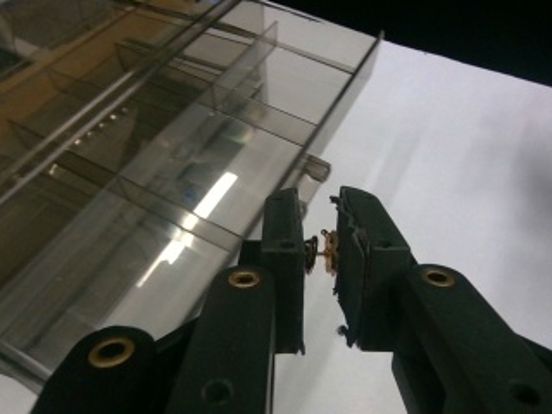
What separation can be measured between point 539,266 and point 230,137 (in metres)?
0.22

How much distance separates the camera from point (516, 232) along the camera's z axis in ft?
0.80

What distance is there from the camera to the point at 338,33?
0.21m

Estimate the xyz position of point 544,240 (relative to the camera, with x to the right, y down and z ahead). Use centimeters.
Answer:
(17.5, 2.2, 23.9)

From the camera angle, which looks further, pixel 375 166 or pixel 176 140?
pixel 375 166

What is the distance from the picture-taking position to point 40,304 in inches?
6.01

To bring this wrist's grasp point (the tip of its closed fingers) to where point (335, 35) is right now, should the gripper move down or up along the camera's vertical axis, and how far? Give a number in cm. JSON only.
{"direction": "up", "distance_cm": 10.7}

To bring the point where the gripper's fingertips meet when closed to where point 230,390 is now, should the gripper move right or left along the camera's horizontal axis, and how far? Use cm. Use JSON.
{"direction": "left", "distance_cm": 1.8}

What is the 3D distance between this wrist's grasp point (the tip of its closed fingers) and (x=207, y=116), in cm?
11.7

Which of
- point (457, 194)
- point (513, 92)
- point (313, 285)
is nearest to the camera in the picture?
point (313, 285)

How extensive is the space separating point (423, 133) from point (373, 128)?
0.131 ft

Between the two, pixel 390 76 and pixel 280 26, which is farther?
pixel 390 76

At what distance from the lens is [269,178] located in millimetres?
270

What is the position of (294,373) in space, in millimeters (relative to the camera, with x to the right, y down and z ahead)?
(9, 86, 193)

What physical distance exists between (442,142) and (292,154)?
11.9 centimetres

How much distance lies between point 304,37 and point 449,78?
7.12 inches

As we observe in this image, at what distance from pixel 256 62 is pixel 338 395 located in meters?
0.20

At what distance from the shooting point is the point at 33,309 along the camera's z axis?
0.15m

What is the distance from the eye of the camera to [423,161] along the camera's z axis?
280mm

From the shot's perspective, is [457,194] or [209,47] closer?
[209,47]

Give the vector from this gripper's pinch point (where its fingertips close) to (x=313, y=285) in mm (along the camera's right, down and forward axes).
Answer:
(10, 40, 109)

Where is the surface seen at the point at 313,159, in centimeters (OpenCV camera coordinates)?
(1.7, -2.1, 16.8)

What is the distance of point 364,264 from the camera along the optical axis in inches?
2.98

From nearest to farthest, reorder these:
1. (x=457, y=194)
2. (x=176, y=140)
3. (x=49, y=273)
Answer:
(x=49, y=273) → (x=176, y=140) → (x=457, y=194)

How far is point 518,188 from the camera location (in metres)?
0.27

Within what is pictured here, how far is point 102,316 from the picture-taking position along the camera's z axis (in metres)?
0.20

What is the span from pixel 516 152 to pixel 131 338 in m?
0.32
